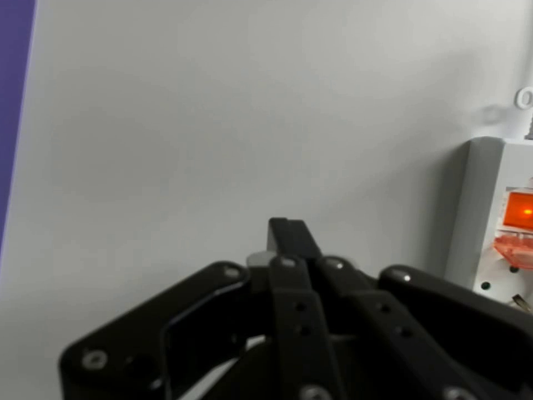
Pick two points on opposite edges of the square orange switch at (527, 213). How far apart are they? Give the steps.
True span ≈ 2.0 cm
Edges: (524, 229), (531, 194)
Span in pixels = √((531 − 524)² + (229 − 194)²) = 36 px
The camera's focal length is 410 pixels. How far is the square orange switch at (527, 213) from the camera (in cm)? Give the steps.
Depth = focal length × true span / span in pixels = 410 × 2.0 / 36 = 22.8 cm
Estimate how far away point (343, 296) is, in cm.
10.7
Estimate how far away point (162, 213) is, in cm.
31.4
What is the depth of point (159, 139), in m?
0.304
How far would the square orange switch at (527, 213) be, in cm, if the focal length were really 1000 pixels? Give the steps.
Depth = focal length × true span / span in pixels = 1000 × 2.0 / 36 = 55.6 cm
